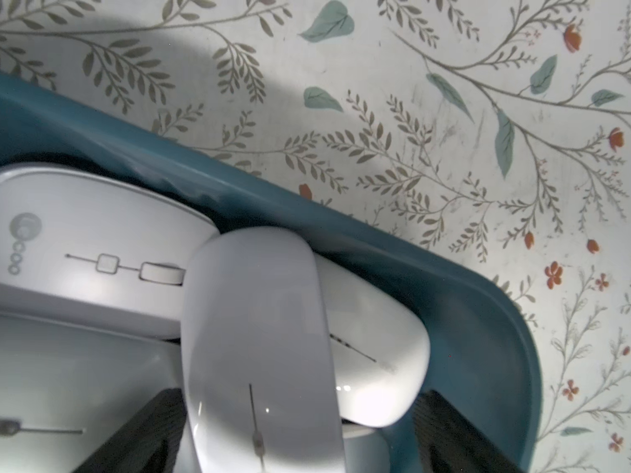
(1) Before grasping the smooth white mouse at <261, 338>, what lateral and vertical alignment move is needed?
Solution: 15 mm left, 19 mm up
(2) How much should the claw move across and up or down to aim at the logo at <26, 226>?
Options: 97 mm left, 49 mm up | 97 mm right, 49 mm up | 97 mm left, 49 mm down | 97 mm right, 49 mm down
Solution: 97 mm left, 49 mm up
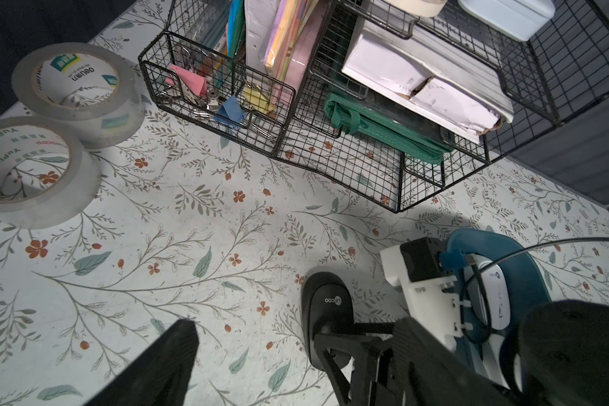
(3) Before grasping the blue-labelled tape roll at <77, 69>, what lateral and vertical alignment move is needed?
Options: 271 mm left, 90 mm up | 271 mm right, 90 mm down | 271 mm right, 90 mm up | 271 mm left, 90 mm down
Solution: 271 mm left, 90 mm up
